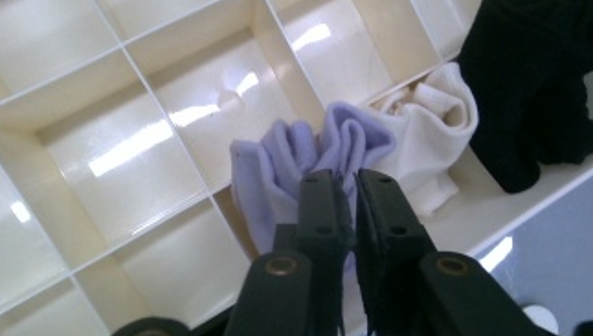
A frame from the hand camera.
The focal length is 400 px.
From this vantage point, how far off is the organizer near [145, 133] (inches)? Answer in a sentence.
In this image, the depth of the organizer near [145, 133] is roughly 7.6 in.
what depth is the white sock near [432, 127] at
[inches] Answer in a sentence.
The white sock near [432, 127] sits 6.3 in from the camera.
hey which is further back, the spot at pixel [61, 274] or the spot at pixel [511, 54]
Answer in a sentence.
When the spot at pixel [61, 274] and the spot at pixel [511, 54] are compared by camera distance, the farther is the spot at pixel [61, 274].
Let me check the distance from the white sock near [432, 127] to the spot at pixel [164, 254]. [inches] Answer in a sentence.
The vector from the white sock near [432, 127] to the spot at pixel [164, 254] has a length of 5.4 in.
